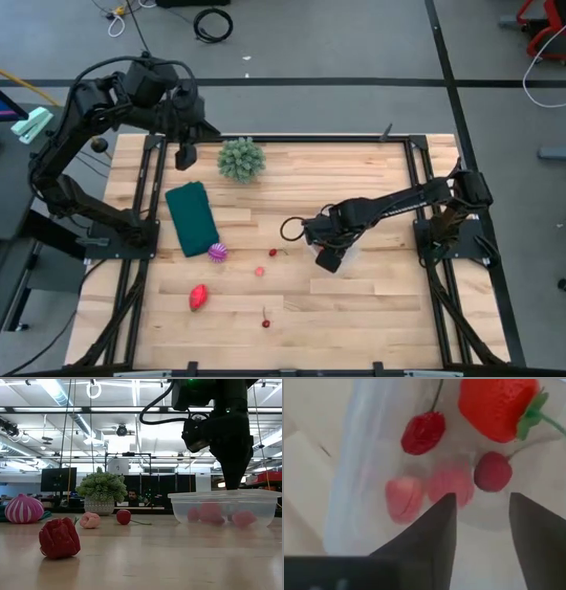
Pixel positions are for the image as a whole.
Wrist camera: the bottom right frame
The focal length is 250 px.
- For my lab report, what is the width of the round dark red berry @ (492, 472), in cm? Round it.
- 2 cm.
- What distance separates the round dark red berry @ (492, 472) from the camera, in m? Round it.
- 0.15 m.
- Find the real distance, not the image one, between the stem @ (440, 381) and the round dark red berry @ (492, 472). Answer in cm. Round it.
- 6 cm.
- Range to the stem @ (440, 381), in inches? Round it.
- 6 in.
